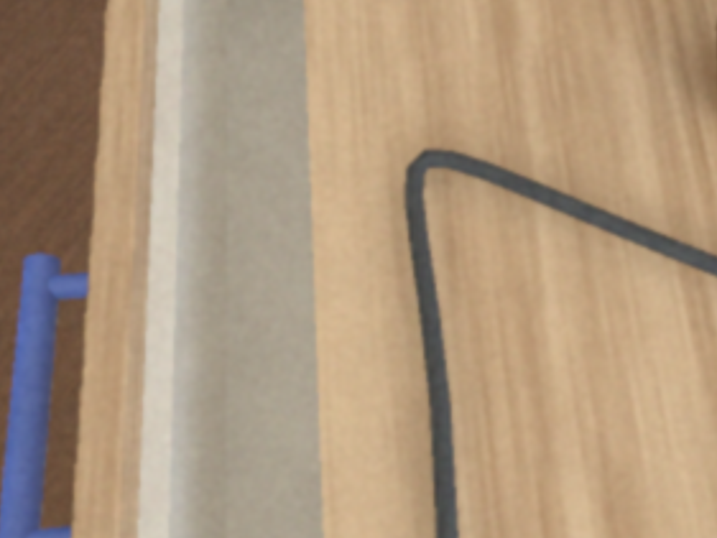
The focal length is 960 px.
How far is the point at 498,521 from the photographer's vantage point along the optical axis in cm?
23.7

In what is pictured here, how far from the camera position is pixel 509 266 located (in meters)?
0.266

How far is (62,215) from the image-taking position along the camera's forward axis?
63.99 inches

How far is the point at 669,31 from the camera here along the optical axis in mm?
294

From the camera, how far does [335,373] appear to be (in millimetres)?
259

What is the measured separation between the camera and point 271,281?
370 millimetres

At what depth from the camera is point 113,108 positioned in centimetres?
31.0
